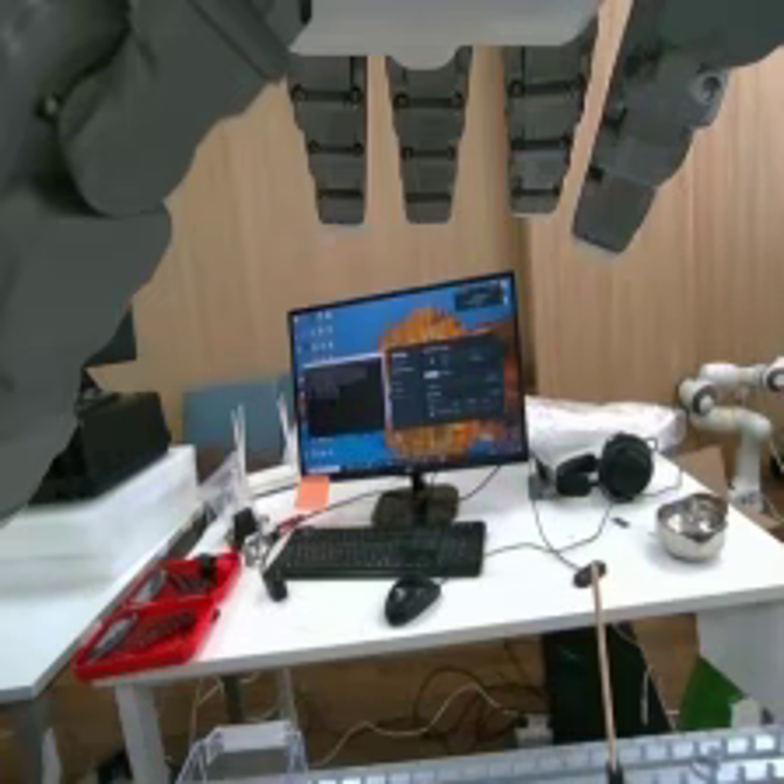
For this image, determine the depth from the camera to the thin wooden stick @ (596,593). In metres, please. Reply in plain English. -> The z-distance from the camera to the thin wooden stick @ (596,593) is 0.393 metres.
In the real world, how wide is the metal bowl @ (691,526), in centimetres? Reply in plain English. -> The breadth of the metal bowl @ (691,526) is about 11.2 centimetres.
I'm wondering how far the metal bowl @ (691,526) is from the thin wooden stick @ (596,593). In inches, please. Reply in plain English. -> The segment joining the thin wooden stick @ (596,593) and the metal bowl @ (691,526) has a length of 22.0 inches.
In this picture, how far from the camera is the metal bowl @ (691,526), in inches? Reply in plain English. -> Looking through the camera, the metal bowl @ (691,526) is about 32.6 inches away.
